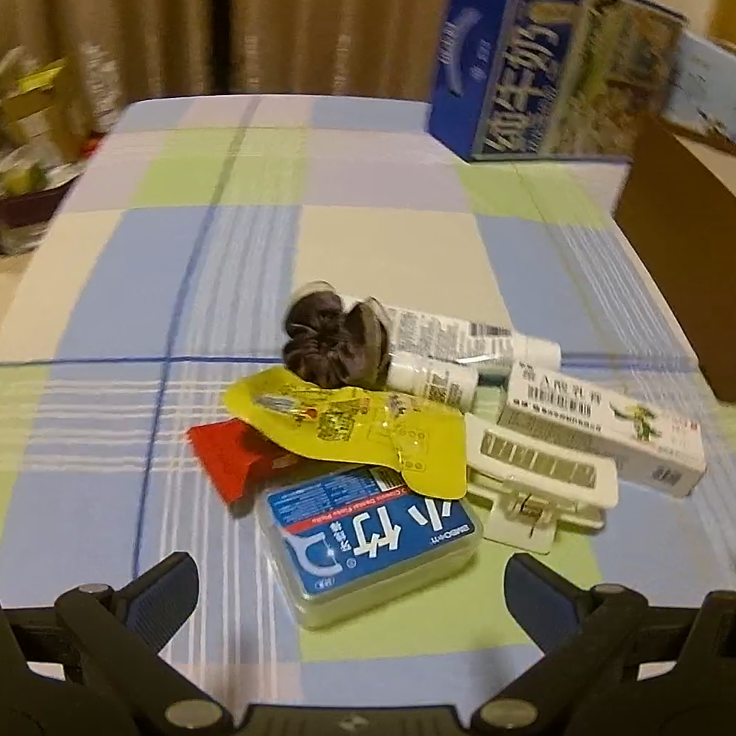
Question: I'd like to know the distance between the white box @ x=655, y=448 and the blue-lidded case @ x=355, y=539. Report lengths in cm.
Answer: The distance is about 17.3 centimeters.

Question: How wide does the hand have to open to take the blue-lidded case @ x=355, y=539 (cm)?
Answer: Close to 7.4 centimeters.

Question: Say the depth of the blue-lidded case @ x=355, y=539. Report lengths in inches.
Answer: Around 8.2 inches.

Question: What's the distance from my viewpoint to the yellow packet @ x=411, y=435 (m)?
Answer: Roughly 0.239 meters.

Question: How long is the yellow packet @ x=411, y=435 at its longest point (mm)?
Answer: I make the yellow packet @ x=411, y=435 about 108 millimeters.

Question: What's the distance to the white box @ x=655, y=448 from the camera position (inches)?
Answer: 10.2 inches.

